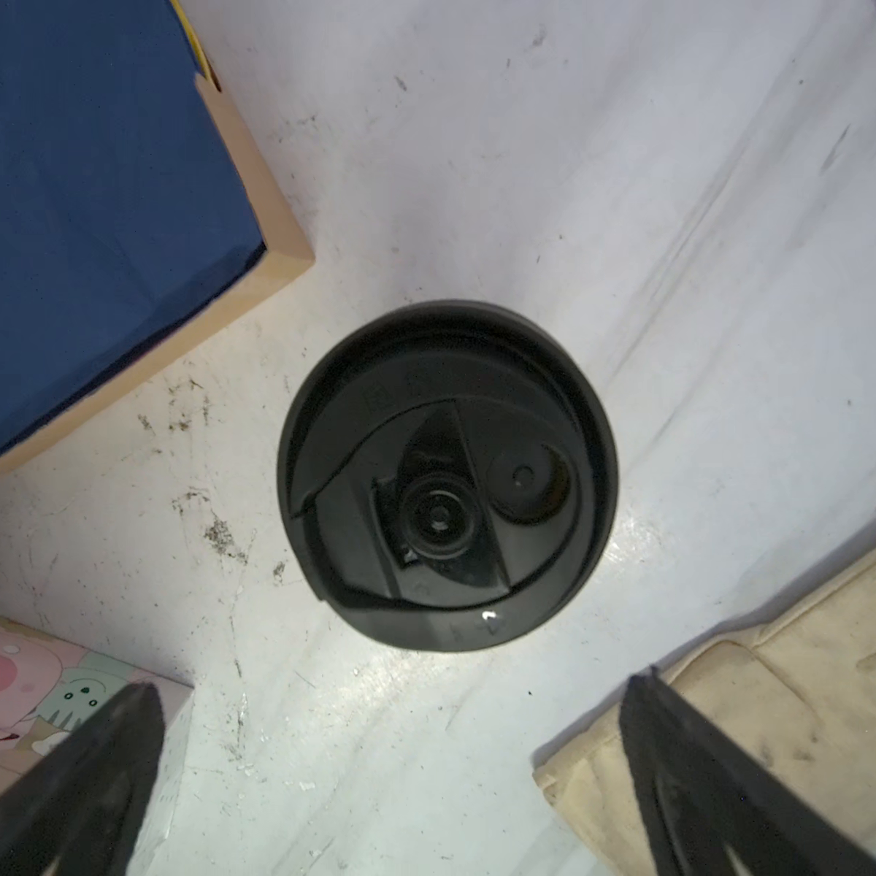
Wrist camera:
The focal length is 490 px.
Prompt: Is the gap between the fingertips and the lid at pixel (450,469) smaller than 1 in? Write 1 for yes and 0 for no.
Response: 0

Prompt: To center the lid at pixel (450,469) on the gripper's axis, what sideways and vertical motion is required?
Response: right by 0.6 in, up by 1.1 in

